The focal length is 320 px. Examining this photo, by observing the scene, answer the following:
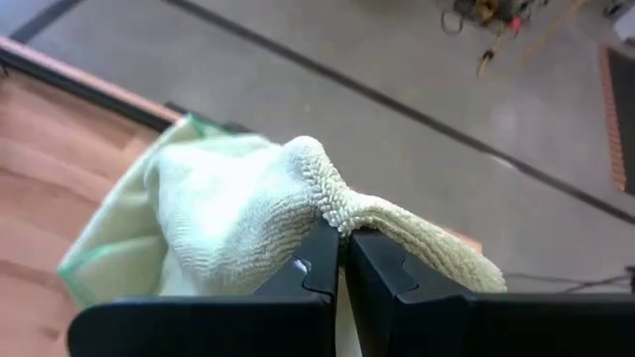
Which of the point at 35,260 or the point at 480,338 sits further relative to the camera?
the point at 35,260

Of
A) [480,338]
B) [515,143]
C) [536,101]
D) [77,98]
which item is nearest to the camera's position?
[480,338]

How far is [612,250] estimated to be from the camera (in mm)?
1761

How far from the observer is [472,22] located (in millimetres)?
2311

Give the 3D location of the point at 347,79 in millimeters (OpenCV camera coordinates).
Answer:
(170, -537, 1790)

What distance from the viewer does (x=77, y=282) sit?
0.251 meters

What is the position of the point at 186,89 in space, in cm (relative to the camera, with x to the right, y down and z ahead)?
(-61.0, -40.5, 149.7)

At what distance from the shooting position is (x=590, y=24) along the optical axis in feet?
8.876

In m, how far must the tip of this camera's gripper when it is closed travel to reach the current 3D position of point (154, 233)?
0.242

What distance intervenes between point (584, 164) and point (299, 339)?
8.457ft

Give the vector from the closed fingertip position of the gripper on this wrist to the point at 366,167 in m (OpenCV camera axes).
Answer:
(0.229, -0.065, 1.459)

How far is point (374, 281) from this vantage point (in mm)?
72

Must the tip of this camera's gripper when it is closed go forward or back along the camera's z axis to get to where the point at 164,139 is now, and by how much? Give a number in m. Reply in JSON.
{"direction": "forward", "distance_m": 0.230}

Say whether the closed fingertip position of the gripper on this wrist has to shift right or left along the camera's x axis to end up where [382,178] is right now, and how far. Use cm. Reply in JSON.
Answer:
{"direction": "right", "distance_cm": 30.5}

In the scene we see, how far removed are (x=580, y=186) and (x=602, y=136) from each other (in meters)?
0.539

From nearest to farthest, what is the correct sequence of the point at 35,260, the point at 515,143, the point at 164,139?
the point at 164,139, the point at 35,260, the point at 515,143

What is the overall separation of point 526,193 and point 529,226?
19.4 cm

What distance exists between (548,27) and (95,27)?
3.095 metres

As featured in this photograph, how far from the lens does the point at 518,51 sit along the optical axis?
2306mm

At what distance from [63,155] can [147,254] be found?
11.03 inches

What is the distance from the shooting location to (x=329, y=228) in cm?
9.3

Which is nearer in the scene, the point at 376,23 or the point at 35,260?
the point at 35,260

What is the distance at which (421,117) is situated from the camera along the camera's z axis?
180.7 centimetres

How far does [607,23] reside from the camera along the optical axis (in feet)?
9.140

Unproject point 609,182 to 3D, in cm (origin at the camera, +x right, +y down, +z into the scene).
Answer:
(181.1, 3.9, 197.5)

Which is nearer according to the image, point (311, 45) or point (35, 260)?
point (35, 260)

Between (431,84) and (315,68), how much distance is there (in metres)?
0.722
